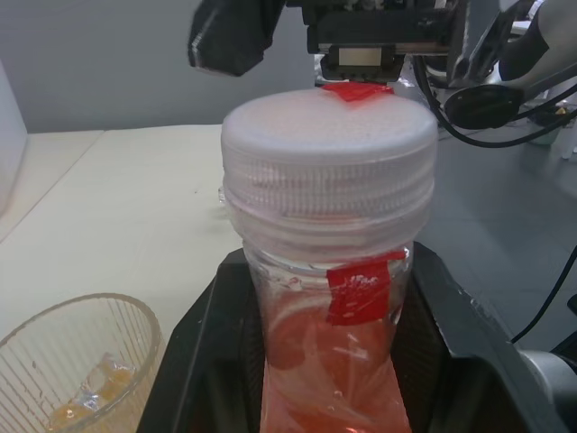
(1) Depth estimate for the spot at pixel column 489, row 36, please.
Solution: 7.6 cm
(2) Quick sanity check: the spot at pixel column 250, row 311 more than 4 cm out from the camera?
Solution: yes
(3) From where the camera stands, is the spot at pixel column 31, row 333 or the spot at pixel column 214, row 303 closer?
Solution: the spot at pixel column 214, row 303
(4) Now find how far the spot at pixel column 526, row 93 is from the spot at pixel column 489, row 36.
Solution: 27.7 cm
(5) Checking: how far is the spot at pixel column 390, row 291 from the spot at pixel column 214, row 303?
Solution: 3.1 cm
